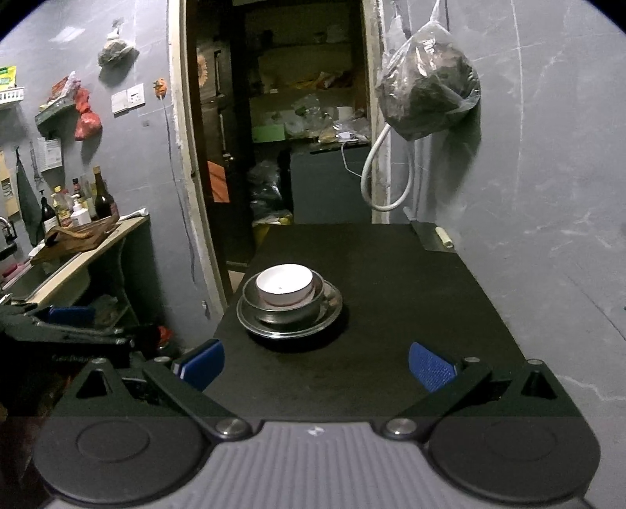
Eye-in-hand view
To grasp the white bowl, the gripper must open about 8cm.
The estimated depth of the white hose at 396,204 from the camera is 95cm.
